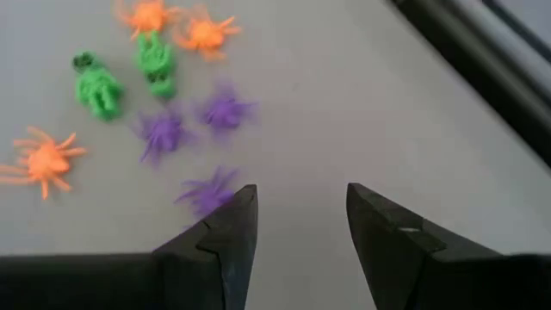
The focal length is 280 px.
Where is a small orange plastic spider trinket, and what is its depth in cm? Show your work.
Location: (150, 16)
Edge pixels: (120, 19), (176, 19)
Span in the image = 176 - 120 = 56 px
Actual span ≈ 3.0 cm
Depth = focal length × actual span / span in the image = 280 × 3.0 / 56 = 15.0 cm
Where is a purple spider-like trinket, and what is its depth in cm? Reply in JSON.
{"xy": [161, 130], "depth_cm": 13.4}
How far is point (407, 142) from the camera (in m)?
0.140
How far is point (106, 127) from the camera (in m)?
0.134
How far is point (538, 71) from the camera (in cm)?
14.2
